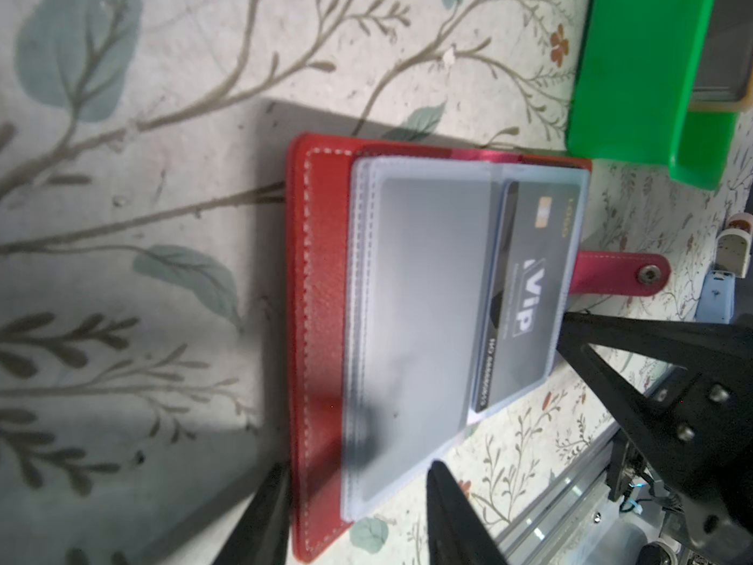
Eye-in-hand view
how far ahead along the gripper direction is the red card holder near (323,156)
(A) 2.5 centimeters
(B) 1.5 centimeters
B
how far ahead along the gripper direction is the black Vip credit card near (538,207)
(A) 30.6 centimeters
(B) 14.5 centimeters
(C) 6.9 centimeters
C
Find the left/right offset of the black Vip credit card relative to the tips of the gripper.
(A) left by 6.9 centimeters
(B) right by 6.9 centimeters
B
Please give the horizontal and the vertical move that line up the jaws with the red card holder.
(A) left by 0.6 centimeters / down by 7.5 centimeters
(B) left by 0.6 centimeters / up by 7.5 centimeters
B
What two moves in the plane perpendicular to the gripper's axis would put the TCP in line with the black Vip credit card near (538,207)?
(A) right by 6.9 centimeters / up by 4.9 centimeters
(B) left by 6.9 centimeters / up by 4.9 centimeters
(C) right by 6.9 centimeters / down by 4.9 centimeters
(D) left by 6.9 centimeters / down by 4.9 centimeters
A
